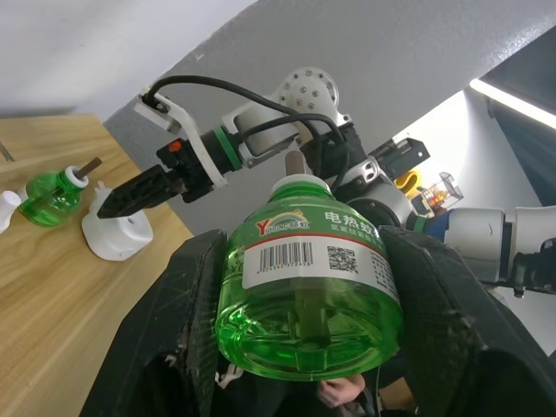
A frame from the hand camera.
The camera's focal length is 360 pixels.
Tell me how far it is between the surface at x=395, y=208 and the surface at x=73, y=403. Give it in millimetres. Format: JSON
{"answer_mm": 309}
Distance of the surface at x=395, y=208 from the lens? Give it in millimetres. Format: JSON
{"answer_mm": 335}
What depth would a depth sensor at the camera report for the surface at x=339, y=356? Give it in millimetres. Format: JSON
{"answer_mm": 83}
How long would a straight line from the surface at x=69, y=84 to the surface at x=339, y=356 be? Give it in millimetres. Format: JSON
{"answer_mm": 542}
what depth is the surface at x=12, y=340 at
Give it in millimetres. Format: JSON
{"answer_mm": 255}
If I'm looking through this camera, how far away is the surface at x=32, y=344? Give it in millimetres. Format: JSON
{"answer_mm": 266}
